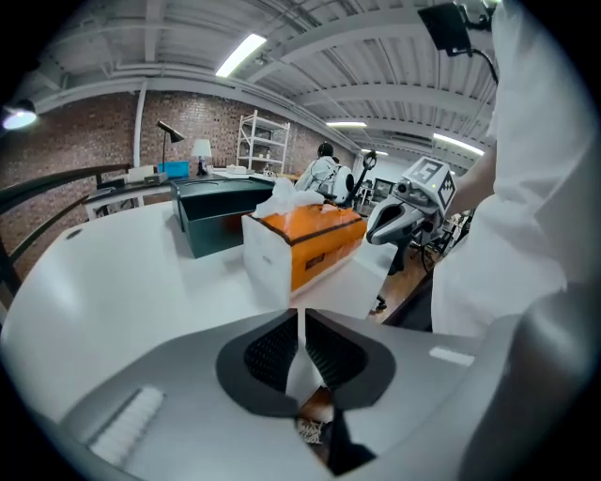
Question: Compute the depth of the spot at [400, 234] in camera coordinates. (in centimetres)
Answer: 20.3 cm

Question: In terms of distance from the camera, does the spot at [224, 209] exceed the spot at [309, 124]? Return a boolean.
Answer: false

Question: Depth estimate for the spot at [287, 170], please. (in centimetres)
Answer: 385.6 cm

